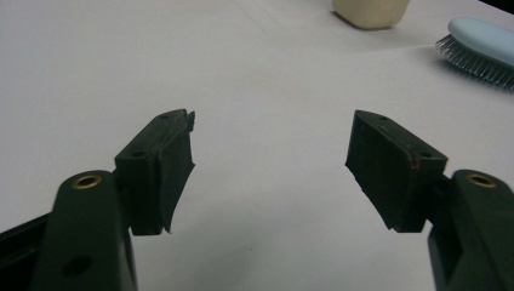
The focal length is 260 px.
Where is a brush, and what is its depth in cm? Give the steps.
Pixel: (477, 45)
Edges: (471, 73), (491, 25)
Size in the image = sqrt((491 - 471)^2 + (73 - 25)^2) = 52 px
Real size: about 5.5 cm
Depth = focal length * real size / size in the image = 260 * 5.5 / 52 = 27.5 cm
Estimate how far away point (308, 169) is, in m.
0.168
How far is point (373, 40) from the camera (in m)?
0.329
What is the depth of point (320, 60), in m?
0.275
